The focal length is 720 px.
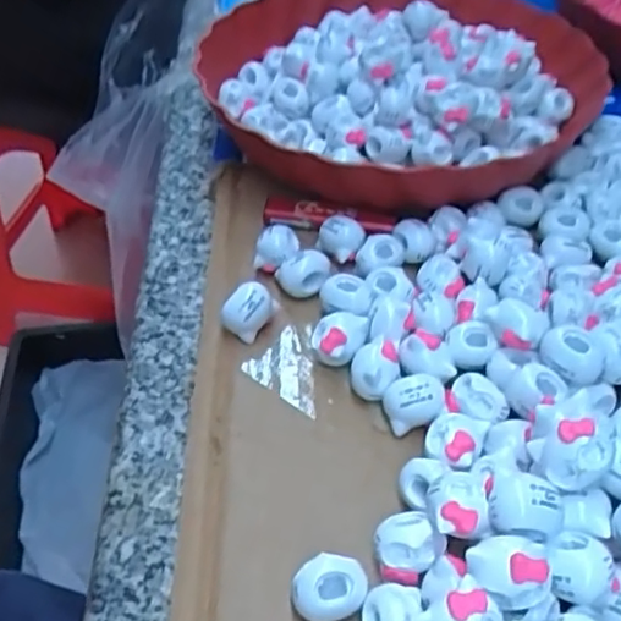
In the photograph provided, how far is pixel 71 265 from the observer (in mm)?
1487

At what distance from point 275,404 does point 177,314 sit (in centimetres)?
7.9

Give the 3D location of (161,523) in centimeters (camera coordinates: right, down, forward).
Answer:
(-5.8, 8.4, 28.5)

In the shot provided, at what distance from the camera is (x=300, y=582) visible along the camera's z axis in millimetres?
246

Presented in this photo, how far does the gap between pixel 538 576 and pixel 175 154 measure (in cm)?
33.8

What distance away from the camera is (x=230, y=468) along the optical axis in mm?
300

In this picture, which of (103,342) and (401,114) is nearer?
(401,114)

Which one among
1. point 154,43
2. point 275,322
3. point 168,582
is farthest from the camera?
point 154,43

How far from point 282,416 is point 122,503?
2.95 inches

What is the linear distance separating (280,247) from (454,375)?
10.9cm

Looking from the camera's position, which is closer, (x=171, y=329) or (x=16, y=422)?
(x=171, y=329)

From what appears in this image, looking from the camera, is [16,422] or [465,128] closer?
[465,128]

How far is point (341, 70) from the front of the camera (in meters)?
0.425

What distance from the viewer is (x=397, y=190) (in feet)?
1.217

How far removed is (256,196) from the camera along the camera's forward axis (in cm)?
41.4

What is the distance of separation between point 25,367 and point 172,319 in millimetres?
808

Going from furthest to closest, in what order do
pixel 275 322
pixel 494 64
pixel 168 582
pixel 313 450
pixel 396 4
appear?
pixel 396 4 → pixel 494 64 → pixel 275 322 → pixel 313 450 → pixel 168 582

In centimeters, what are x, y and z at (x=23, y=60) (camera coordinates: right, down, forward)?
(-32.8, -28.6, 81.8)

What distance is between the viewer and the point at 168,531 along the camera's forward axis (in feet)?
0.930

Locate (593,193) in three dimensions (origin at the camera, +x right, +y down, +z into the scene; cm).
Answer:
(15.7, -6.5, 39.8)

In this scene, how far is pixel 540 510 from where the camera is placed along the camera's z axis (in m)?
0.238

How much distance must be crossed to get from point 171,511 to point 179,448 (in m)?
0.030

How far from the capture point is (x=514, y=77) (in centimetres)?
42.6
